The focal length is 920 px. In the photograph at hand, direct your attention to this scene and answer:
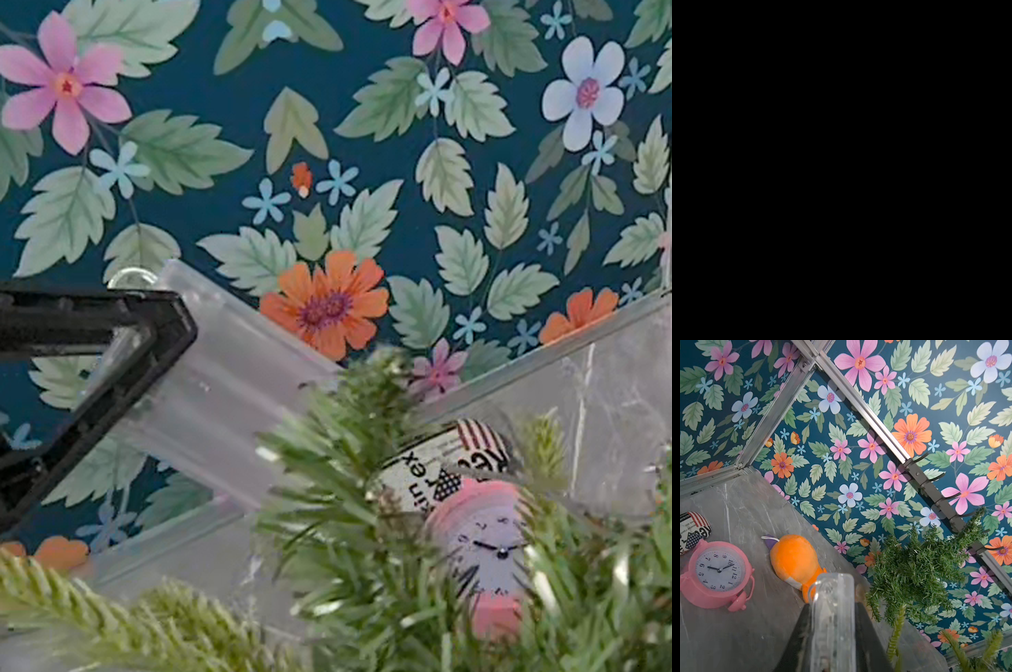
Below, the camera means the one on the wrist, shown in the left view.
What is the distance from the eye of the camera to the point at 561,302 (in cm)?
86.0

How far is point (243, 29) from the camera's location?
630 mm

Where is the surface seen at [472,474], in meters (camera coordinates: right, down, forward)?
(0.096, 0.089, 0.636)

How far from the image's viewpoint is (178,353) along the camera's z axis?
1.007ft

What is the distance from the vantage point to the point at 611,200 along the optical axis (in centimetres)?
83.1

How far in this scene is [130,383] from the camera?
297mm

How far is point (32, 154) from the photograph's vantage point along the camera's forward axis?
0.612 m

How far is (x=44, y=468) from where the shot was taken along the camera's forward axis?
0.273 meters

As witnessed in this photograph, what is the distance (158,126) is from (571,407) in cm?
34.5

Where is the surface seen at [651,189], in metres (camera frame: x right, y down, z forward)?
(0.300, -0.133, 0.850)

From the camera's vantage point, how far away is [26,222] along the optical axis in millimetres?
629

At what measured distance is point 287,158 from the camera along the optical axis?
2.230 ft

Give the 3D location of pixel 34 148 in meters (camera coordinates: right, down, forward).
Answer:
(-0.153, -0.094, 0.612)
